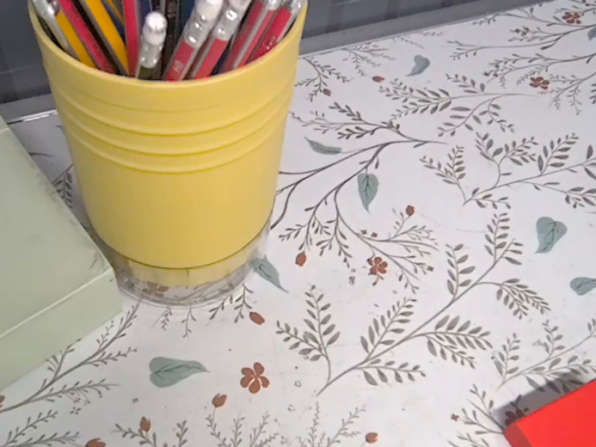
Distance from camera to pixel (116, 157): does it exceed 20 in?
no
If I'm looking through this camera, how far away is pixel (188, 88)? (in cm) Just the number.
21.6
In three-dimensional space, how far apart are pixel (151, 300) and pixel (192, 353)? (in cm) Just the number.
4.1
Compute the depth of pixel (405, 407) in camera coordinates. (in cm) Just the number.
31.9
